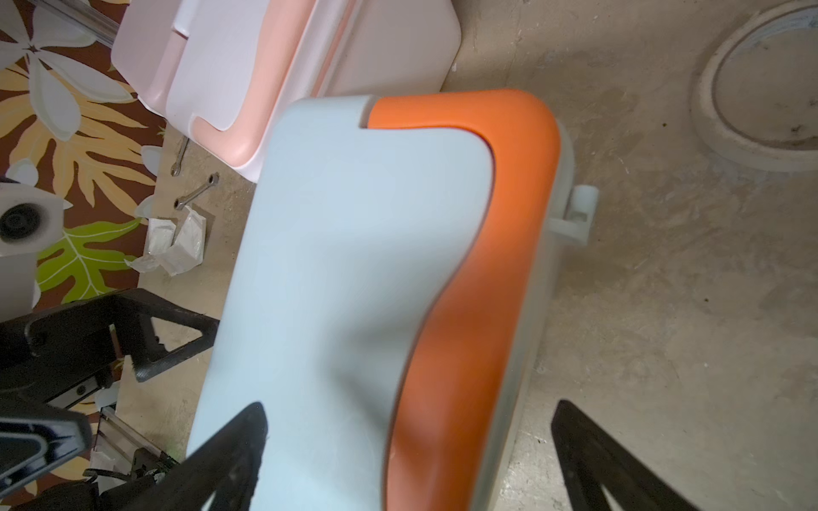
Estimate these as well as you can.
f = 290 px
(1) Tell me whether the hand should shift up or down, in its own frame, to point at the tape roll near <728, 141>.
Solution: up
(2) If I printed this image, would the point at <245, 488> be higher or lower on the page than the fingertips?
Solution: lower
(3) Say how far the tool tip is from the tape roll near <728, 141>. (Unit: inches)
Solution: ~9.4 in
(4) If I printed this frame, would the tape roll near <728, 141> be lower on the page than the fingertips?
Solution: no
